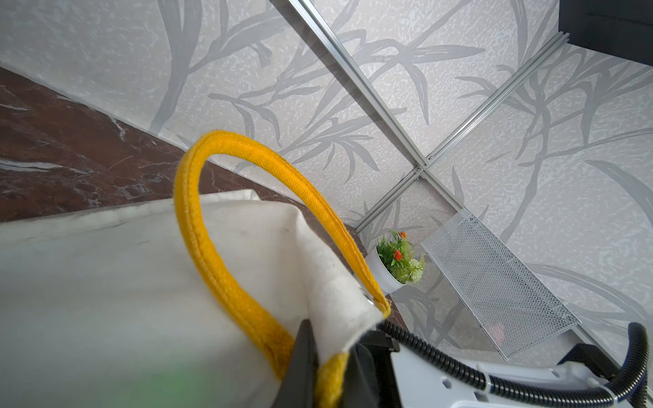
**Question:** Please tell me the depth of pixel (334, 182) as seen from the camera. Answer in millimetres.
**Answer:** 840 mm

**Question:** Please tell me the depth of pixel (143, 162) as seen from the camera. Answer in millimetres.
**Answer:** 421 mm

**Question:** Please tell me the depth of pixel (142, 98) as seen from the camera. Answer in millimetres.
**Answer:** 471 mm

